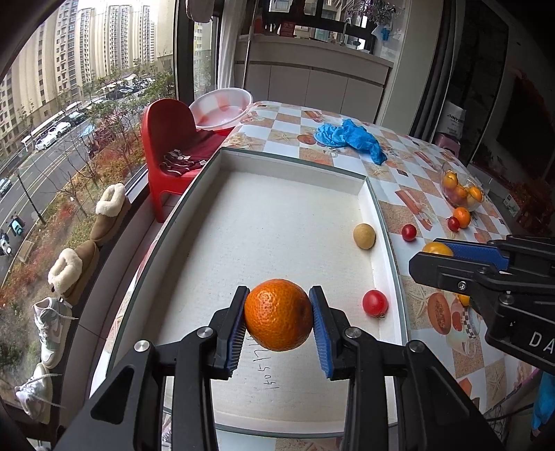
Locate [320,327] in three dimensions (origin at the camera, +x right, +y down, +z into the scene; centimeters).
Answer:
(1.8, 3.9, 8.7)

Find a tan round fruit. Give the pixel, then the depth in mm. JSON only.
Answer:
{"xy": [364, 236], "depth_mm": 215}

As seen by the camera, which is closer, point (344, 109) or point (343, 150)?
point (343, 150)

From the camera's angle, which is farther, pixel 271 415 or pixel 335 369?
pixel 271 415

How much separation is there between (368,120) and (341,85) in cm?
35.8

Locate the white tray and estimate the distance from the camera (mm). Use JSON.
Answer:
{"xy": [295, 167], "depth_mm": 277}

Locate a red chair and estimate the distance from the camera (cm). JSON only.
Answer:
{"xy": [170, 146], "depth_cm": 75.5}

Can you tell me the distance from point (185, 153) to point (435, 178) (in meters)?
0.887

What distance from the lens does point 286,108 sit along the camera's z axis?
539 millimetres

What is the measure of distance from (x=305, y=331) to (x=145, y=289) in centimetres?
12.5

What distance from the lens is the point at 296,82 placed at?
1.269 metres

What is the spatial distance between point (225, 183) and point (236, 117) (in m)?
1.067

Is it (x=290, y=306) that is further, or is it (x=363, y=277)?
(x=363, y=277)

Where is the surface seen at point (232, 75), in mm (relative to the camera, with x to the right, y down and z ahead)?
(-353, -1194, 1223)

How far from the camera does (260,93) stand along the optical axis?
1.356 meters

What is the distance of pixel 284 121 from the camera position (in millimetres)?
463

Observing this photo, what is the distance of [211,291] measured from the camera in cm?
17.0

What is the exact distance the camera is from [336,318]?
0.088 m

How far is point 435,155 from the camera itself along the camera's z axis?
1.702ft

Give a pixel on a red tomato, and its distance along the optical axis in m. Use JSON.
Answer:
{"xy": [375, 303], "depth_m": 0.165}

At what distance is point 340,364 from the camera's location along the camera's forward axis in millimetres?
66
